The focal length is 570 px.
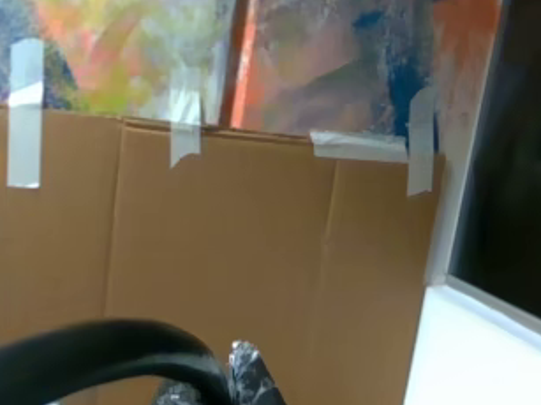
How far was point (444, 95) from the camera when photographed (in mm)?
1066

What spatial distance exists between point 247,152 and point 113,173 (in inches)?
8.93

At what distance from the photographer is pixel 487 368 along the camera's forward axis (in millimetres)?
1000

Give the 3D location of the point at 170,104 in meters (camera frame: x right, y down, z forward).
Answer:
(-0.166, -0.160, 0.924)

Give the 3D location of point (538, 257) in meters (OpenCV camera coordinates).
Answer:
(0.424, 0.088, 0.970)

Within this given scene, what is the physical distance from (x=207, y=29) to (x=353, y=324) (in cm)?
60.1

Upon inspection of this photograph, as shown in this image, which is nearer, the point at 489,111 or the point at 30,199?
the point at 30,199

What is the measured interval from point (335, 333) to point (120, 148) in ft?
1.73

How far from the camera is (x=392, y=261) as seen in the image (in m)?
1.10

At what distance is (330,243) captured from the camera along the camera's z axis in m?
1.05

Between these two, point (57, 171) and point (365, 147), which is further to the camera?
point (365, 147)

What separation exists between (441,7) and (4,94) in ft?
2.46

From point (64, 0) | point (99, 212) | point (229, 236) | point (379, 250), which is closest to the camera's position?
point (64, 0)

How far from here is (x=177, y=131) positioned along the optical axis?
3.048ft

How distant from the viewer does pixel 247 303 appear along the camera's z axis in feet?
3.35

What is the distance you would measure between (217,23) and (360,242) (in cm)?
46.3

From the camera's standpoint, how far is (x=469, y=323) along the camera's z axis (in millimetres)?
1049

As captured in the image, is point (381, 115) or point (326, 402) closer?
point (381, 115)

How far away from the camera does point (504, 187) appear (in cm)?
104.3

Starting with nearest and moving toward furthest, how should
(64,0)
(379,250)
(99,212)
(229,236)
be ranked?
1. (64,0)
2. (99,212)
3. (229,236)
4. (379,250)

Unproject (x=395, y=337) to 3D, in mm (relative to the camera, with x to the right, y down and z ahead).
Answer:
(237, 260, 1143)

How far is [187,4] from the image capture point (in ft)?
2.94

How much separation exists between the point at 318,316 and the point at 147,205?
15.02 inches
